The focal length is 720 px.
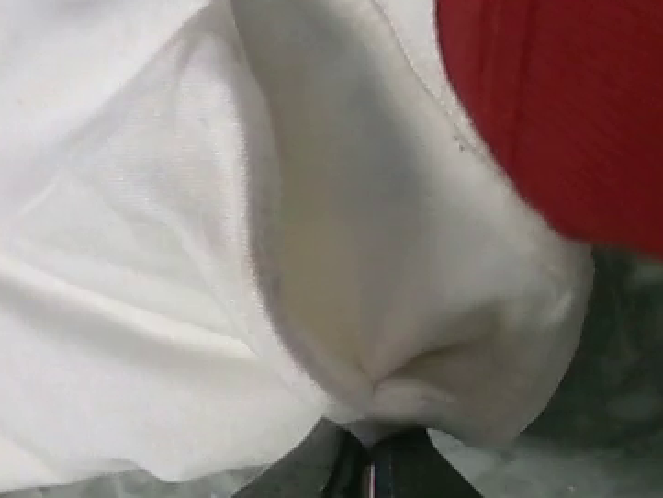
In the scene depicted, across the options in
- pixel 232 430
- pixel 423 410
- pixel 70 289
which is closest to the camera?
pixel 423 410

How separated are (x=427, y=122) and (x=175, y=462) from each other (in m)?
0.108

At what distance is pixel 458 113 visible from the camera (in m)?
0.125

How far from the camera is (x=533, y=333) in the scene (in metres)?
0.125

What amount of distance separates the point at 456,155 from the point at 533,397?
0.151ft

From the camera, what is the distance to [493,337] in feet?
0.422

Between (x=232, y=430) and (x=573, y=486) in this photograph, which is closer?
(x=573, y=486)

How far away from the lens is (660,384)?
0.122m

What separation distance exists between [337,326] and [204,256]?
0.030m

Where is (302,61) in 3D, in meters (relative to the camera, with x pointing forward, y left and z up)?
(0.137, 0.005, 0.034)

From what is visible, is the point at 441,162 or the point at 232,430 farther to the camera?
the point at 232,430

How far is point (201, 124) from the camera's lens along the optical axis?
5.53 inches

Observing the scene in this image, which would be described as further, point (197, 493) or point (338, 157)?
point (197, 493)

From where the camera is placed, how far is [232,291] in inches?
5.63

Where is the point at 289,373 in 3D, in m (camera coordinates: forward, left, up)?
(0.138, 0.008, -0.024)

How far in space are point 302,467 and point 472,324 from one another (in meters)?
0.047

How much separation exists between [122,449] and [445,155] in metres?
0.121

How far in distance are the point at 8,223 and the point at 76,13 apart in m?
0.060

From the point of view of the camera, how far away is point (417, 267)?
13.3 centimetres

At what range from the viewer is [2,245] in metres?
0.195

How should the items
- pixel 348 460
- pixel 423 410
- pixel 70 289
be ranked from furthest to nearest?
pixel 70 289 → pixel 423 410 → pixel 348 460

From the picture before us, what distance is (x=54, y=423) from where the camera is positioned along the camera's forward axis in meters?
0.206

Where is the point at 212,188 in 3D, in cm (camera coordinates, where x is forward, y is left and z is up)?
(14.1, 2.2, 1.1)
